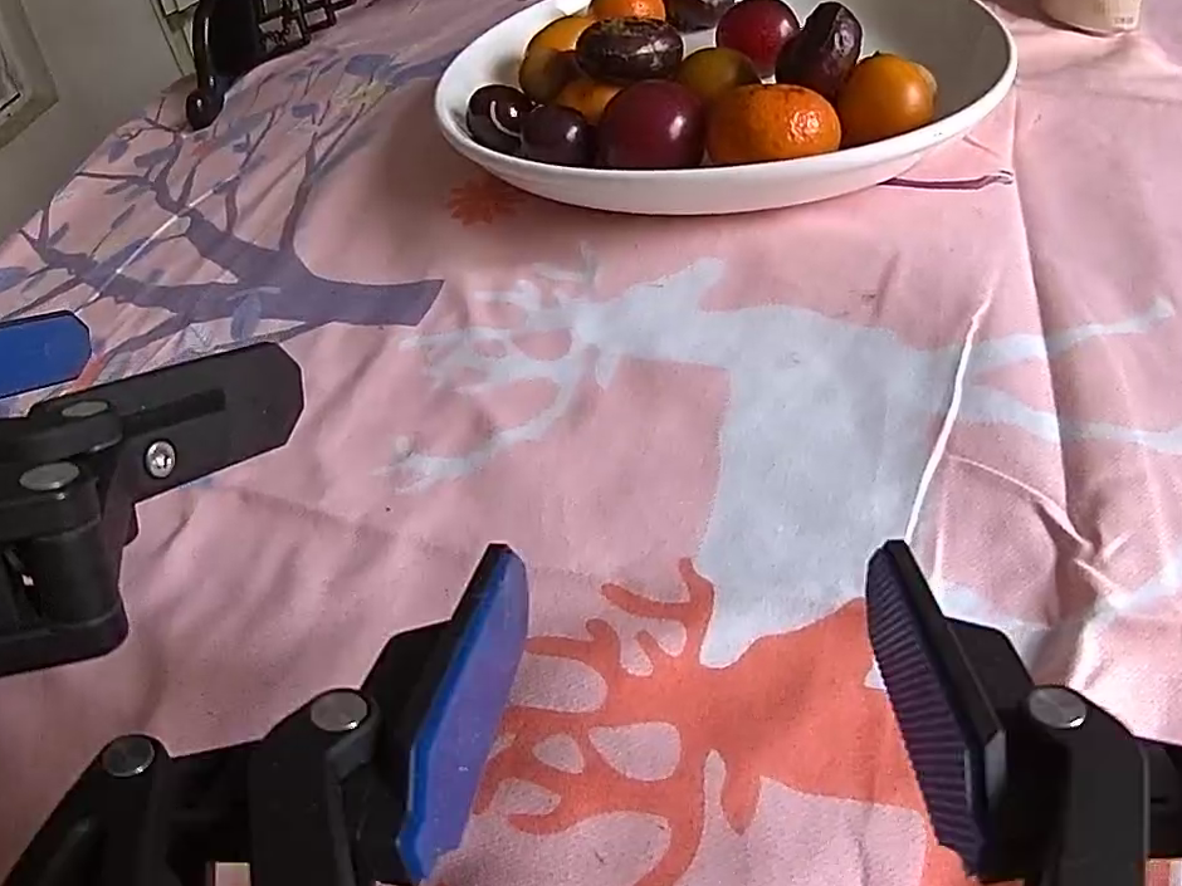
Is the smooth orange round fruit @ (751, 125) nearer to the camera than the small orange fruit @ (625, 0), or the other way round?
Pretty sure it's the smooth orange round fruit.
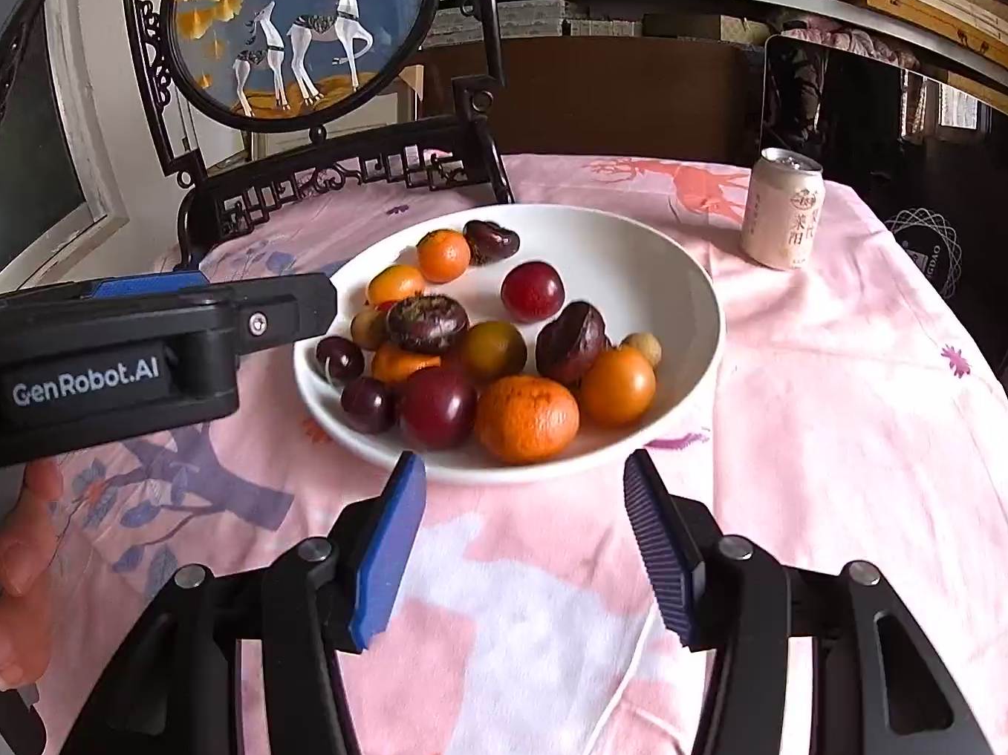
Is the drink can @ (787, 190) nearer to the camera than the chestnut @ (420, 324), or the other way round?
Pretty sure it's the chestnut.
